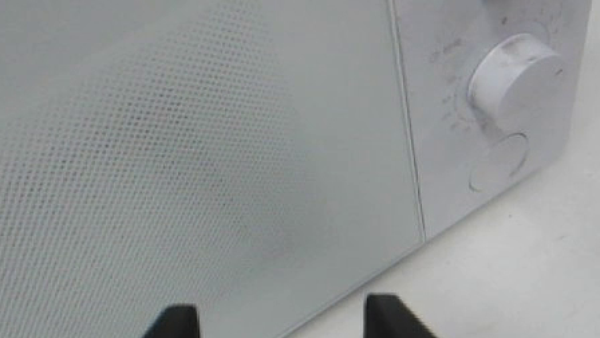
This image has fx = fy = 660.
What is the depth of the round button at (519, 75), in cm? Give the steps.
Physical size ~ 3.7 cm
Edges: (487, 116), (545, 44)
Apparent size = sqrt((545 - 487)**2 + (116 - 44)**2) = 92 px
Depth = focal length * physical size / apparent size = 660 * 3.7 / 92 = 26.5 cm
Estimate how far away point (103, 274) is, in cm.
24.8
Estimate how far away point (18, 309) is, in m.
0.238
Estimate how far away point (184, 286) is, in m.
0.276
